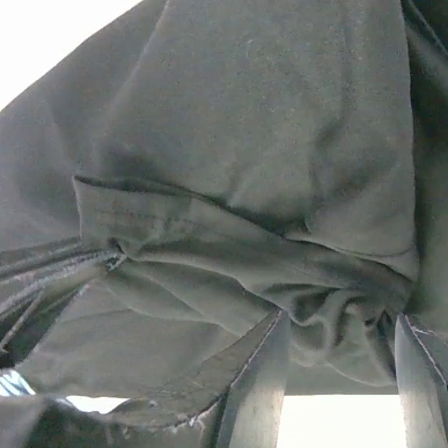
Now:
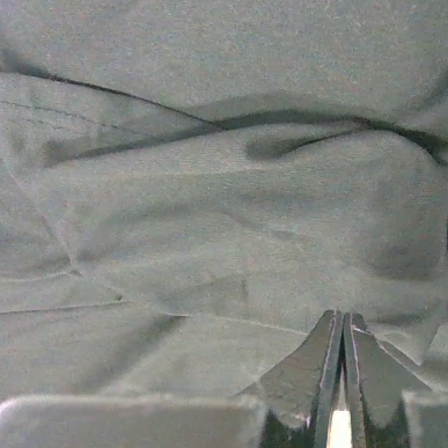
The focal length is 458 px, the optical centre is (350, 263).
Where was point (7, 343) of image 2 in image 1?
[119, 331]
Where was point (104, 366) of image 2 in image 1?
[188, 347]
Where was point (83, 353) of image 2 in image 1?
[171, 336]
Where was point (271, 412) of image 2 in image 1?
on the gripper
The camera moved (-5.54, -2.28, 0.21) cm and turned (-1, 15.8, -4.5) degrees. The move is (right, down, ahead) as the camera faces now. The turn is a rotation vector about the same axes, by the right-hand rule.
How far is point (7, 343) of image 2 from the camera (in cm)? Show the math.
Match in image 1: (119, 331)
Lens distortion: too large to triangulate
Depth ≈ 30.0 cm
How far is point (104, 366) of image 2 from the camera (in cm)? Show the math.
Match in image 1: (188, 347)
Lens distortion: small
Without the rotation = (188, 347) rotated by (1, -15.8, 4.5) degrees = (20, 331)
Disparity in x = 20 − 104 = -84 px
Pixels from centre = 20 − 350 = -330 px
Depth = (focal length × move right − pixels from centre × move ahead) ÷ disparity = (458 × (-5.54) − (-330) × 0.21) ÷ (-84) = (-2537.32 − (-69.3)) ÷ (-84) = -2468.02 ÷ (-84) = 29.4 cm
